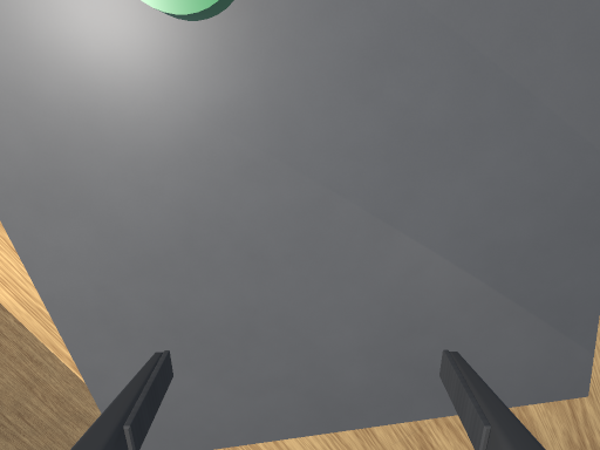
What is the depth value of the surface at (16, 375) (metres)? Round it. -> Looks like 1.17m.
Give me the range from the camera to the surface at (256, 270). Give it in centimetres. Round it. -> Depth: 22cm.
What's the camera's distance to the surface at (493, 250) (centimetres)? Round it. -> Around 22cm.
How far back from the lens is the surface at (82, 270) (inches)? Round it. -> The depth is 9in.
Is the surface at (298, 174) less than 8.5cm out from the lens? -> No
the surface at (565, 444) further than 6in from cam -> Yes
